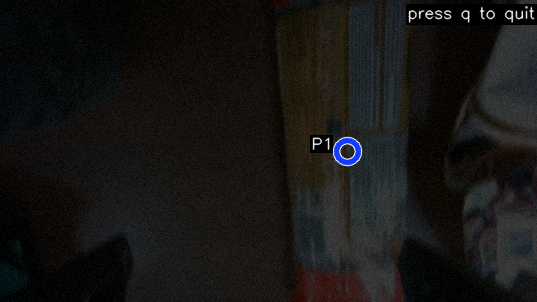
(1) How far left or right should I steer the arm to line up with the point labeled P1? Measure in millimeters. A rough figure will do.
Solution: 53 mm right
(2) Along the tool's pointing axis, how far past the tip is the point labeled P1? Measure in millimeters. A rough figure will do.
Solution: 90 mm
